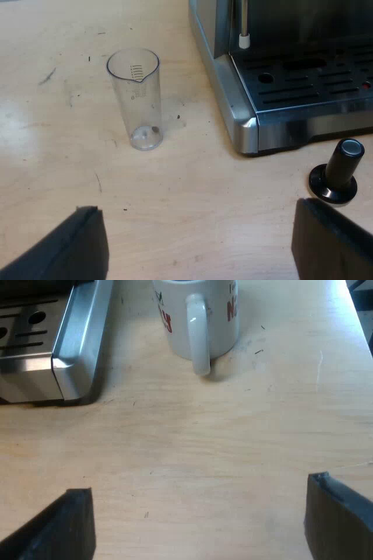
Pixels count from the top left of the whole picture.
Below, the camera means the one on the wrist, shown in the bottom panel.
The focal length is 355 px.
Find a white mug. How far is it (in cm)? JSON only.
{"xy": [195, 318], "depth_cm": 30.1}
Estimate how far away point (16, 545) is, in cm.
7.3
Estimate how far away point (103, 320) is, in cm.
39.6
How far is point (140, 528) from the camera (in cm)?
28.6
